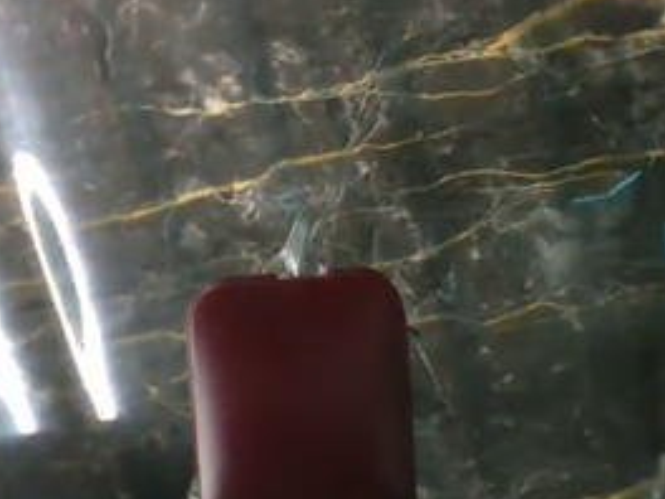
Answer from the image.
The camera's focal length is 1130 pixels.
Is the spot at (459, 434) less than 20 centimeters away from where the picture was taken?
No
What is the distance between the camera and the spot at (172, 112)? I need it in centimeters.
32.6
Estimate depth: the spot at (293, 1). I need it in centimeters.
30.6
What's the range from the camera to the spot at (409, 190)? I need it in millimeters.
320
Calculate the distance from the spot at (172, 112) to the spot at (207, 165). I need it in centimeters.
1.8
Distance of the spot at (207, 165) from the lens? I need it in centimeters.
33.0
